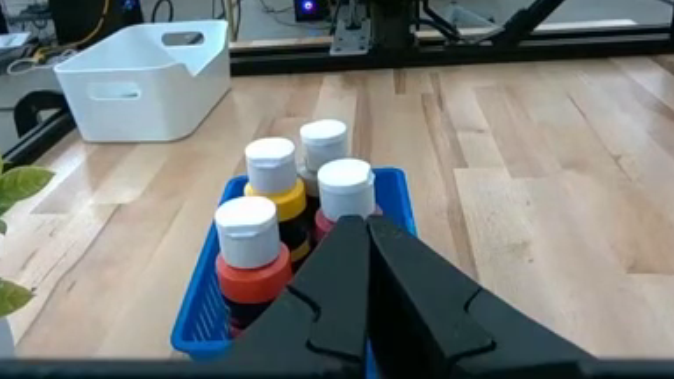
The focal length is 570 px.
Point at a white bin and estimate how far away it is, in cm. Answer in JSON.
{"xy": [143, 86], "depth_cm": 55.5}
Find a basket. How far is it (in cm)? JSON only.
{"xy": [200, 337], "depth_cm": 27.3}
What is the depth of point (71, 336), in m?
0.334
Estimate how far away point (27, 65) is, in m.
4.243
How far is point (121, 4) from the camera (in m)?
4.752
